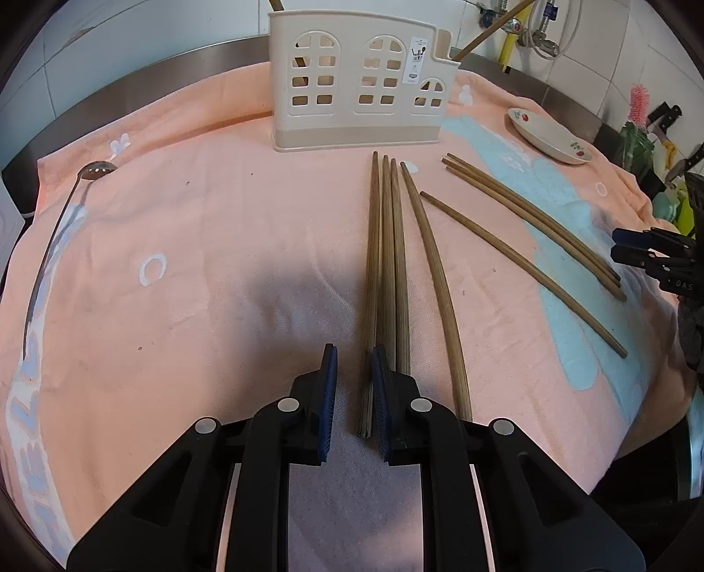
**Question:** Depth reading at the spot at pixel (322, 110)? A rough figure will do. Spell it out.
**Answer:** twenty-one centimetres

**Question:** Given 10 centimetres, is the spot at pixel (522, 280) nearer the camera than that? (yes/no)
**Answer:** no

**Question:** What's the distance between the spot at pixel (522, 280) and the spot at pixel (423, 339)? A rough figure will do. Spell it out.
**Answer:** ten centimetres

**Question:** What's the z-distance of the spot at pixel (449, 191) from the camera? A rough figure will do. Spell it out.
**Answer:** twenty-two centimetres

